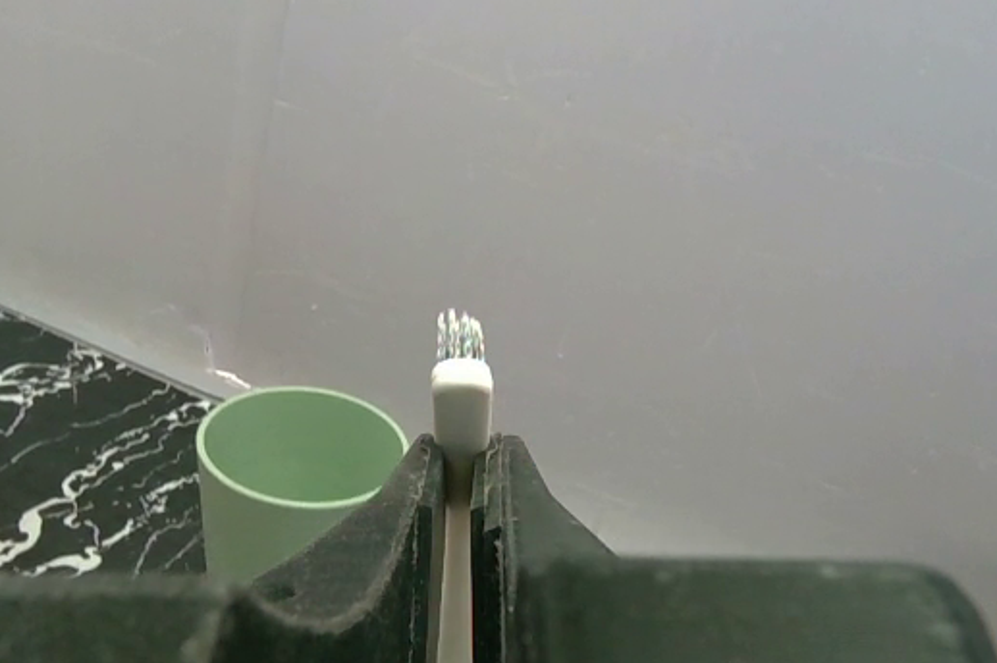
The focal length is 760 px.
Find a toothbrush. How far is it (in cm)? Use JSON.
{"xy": [459, 374], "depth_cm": 12.0}
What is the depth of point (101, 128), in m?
0.59
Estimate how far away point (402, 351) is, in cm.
56.8
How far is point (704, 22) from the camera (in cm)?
43.5
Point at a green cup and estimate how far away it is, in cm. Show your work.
Position in the image: (294, 459)
Edge pixels: (202, 521), (362, 401)
Size in the image = √((362 − 202)² + (521 − 401)²) = 200 px
Actual size ≈ 8.6 cm
Distance = focal length × actual size / size in the image = 760 × 8.6 / 200 = 32.7 cm
